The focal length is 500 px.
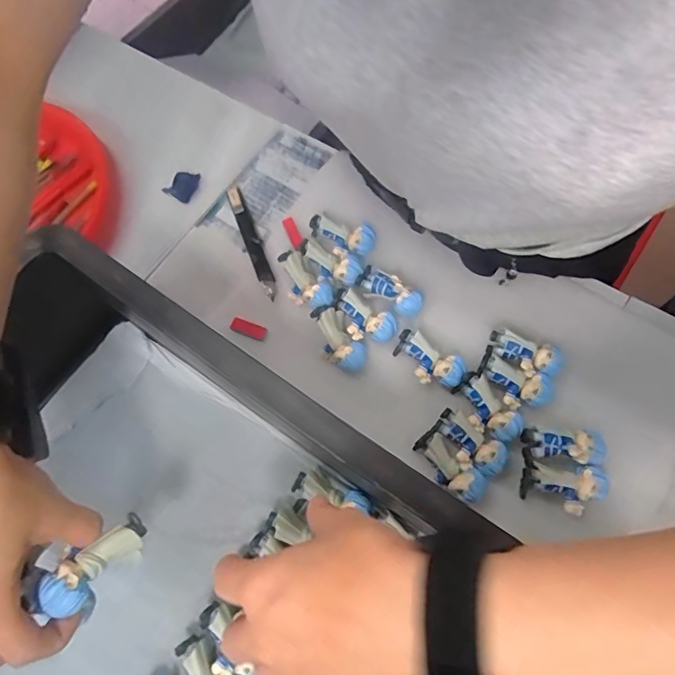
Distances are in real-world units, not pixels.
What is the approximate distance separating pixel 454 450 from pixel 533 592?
239 millimetres

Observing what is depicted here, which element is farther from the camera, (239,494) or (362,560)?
(239,494)

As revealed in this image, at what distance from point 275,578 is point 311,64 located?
231 mm

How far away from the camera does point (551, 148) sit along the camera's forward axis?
21.1 centimetres

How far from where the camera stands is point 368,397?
450mm

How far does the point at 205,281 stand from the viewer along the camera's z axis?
1.606 feet

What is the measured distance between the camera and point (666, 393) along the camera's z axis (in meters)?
0.439

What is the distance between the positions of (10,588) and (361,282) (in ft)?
1.066

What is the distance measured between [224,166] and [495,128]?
1.239ft

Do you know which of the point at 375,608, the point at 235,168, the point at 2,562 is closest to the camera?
the point at 375,608

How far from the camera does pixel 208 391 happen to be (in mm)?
433

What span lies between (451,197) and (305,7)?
13.2 centimetres

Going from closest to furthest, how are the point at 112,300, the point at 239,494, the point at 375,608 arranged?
1. the point at 375,608
2. the point at 239,494
3. the point at 112,300

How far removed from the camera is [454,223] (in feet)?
1.109

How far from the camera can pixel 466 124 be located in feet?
0.772

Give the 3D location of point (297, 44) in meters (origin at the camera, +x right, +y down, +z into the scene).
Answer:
(-0.019, -0.137, 0.233)

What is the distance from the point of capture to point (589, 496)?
37.8 centimetres

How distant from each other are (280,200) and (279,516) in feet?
1.035

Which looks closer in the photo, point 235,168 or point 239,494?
point 239,494

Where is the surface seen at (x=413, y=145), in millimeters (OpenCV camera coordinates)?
(40, -103, 267)

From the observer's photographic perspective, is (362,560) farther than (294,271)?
No

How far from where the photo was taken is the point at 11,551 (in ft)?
0.814

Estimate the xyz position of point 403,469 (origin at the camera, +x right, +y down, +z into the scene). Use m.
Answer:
(0.039, 0.079, 0.298)
